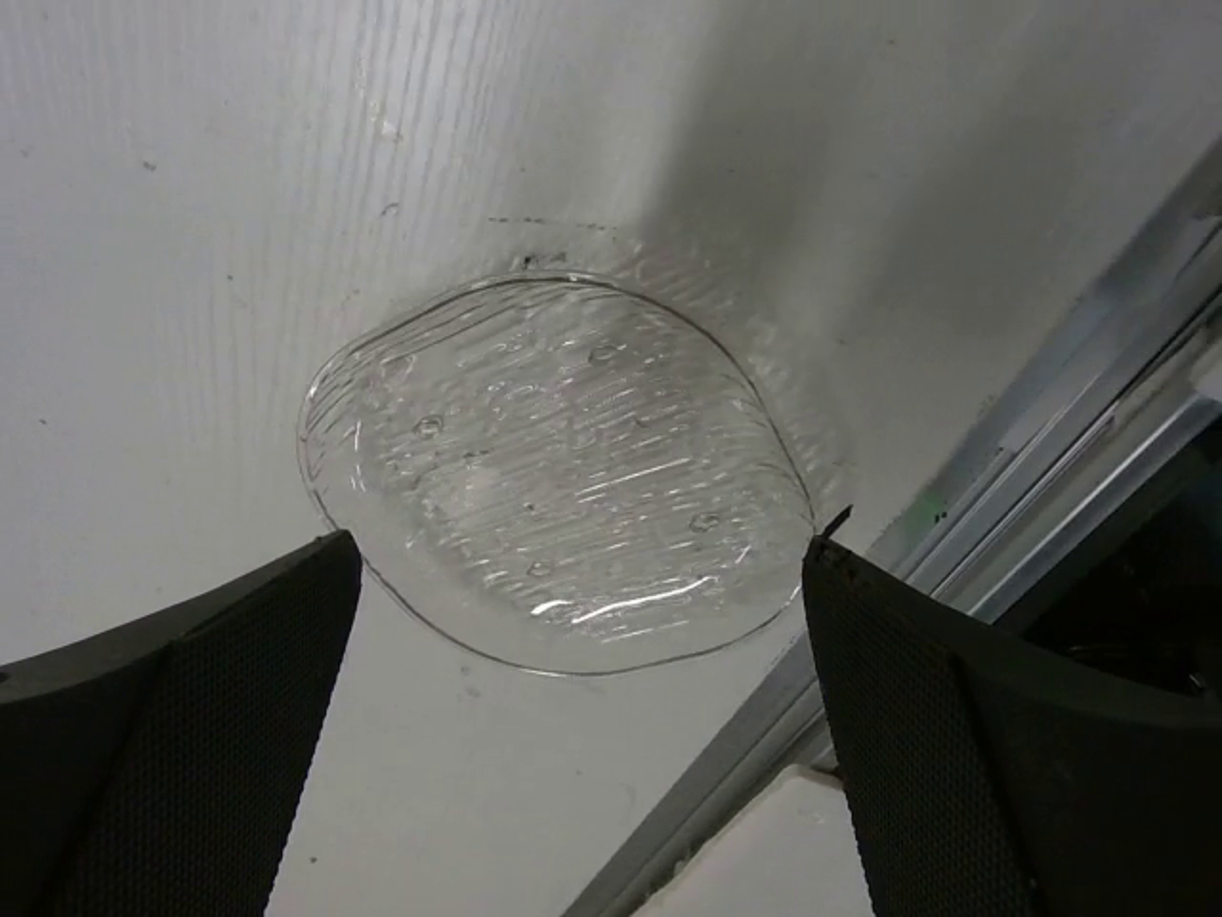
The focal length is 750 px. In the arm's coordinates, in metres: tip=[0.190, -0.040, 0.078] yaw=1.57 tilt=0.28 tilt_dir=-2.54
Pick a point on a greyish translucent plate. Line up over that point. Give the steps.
Greyish translucent plate: at (554, 467)
Spot straight below the gripper: (630, 375)
Gap right in the image ~ -0.022 m
Gap up in the image ~ -0.034 m
Image right, in the arm's axes = (cos(yaw), sin(yaw)) = (cos(1.57), sin(1.57)) = (0.001, 1.000)
Image up, in the arm's axes = (-sin(yaw), cos(yaw)) = (-1.000, 0.001)
Move = gap right * image right + gap up * image up = -0.022 * (0.001, 1.000) + (-0.034) * (-1.000, 0.001) = (0.034, -0.022) m
Target = tip + move = (0.190, -0.040) + (0.034, -0.022) = (0.224, -0.062) m
Distance to move = sqrt(0.034**2 + (-0.022)**2) = 0.040 m
Lined up already (within 0.02 m)? 0.040 >= 0.02, so no
